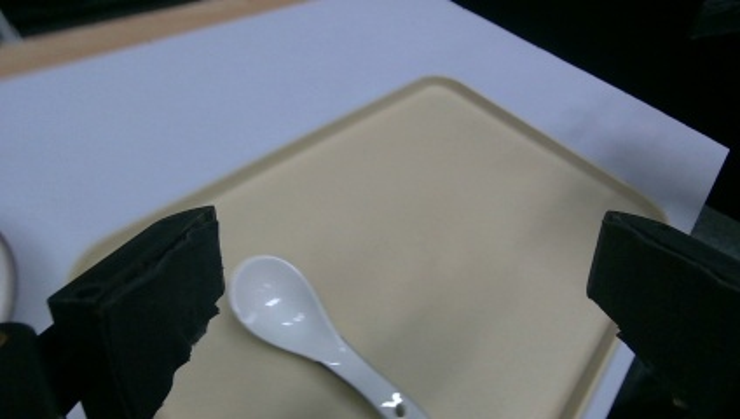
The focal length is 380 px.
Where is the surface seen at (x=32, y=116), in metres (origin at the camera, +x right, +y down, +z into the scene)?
(-0.270, -0.075, 0.301)

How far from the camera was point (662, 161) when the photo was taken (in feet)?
1.271

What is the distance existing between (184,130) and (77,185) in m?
0.087

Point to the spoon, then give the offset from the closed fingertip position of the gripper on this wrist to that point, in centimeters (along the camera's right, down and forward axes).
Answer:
[306, 325], offset (-4.6, 6.0, 10.6)

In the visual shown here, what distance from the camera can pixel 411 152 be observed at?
0.336 m

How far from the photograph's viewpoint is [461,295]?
25.5 cm

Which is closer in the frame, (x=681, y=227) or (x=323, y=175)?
(x=323, y=175)

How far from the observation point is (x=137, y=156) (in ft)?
0.953

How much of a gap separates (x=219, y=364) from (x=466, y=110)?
1.044 feet

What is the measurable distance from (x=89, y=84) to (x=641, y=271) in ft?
1.374

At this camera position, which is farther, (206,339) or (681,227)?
(681,227)

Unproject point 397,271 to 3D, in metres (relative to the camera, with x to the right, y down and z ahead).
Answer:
(0.018, 0.042, 0.259)

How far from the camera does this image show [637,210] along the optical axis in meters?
0.332

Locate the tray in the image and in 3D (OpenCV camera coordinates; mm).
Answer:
(454, 217), at (66, 6, 297)

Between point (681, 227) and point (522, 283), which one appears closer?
point (522, 283)

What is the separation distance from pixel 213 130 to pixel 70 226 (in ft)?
0.413

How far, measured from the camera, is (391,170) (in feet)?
1.046

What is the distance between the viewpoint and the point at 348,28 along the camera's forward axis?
1.530 ft

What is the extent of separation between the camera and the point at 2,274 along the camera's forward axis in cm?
19.6
